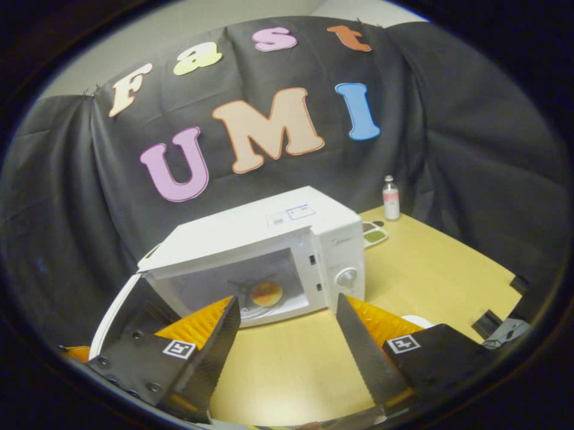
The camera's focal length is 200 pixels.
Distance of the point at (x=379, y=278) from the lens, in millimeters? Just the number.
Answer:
424
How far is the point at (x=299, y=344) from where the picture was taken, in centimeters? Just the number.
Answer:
30.2
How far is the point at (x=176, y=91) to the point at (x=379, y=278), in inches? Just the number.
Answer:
40.6
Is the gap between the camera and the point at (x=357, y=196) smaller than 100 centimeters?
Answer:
Yes
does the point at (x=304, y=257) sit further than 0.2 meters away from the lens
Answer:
Yes
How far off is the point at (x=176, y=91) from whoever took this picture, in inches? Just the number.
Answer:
20.4
